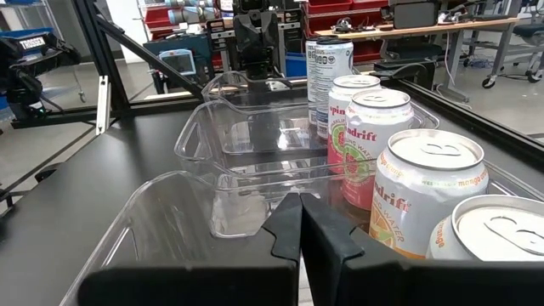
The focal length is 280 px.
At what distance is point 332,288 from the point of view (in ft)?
0.21

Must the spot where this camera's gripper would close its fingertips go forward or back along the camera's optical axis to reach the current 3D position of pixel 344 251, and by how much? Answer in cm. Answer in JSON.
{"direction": "back", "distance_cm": 4.8}

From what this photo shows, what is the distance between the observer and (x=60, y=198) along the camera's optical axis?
40.6 centimetres

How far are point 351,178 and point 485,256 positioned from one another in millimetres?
186

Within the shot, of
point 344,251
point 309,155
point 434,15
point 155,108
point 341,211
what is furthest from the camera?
point 434,15

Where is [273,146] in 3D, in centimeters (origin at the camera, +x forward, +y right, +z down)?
(46.6, 0.0, -1.3)

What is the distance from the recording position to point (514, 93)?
2932 millimetres

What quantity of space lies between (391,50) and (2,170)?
378.4 centimetres

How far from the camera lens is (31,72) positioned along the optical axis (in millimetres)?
689

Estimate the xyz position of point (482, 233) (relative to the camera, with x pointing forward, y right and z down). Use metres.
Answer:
(0.126, 0.097, 0.037)

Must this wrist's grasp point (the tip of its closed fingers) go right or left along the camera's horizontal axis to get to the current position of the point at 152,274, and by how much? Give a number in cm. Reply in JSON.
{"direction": "left", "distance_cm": 2.6}

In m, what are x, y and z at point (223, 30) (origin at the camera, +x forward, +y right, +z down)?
(0.535, -0.097, -0.242)

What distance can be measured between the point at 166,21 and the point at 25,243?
3133 mm

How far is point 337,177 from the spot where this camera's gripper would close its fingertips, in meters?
0.20

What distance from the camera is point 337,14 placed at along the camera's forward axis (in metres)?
2.98

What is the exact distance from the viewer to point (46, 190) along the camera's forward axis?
42.9 centimetres

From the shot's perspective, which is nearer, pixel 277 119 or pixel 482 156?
pixel 482 156

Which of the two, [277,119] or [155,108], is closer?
[277,119]

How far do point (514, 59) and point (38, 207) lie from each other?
4.84m

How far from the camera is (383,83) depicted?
2.483ft

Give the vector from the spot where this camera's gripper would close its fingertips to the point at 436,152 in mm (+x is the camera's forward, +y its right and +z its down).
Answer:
(64, 93, -19)

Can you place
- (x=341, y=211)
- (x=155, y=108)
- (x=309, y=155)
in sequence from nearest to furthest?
(x=341, y=211) < (x=309, y=155) < (x=155, y=108)

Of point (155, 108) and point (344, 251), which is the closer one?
point (344, 251)

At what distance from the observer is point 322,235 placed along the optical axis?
0.235ft

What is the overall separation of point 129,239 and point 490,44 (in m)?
4.45

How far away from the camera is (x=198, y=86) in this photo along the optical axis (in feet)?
2.38

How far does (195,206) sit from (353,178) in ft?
0.56
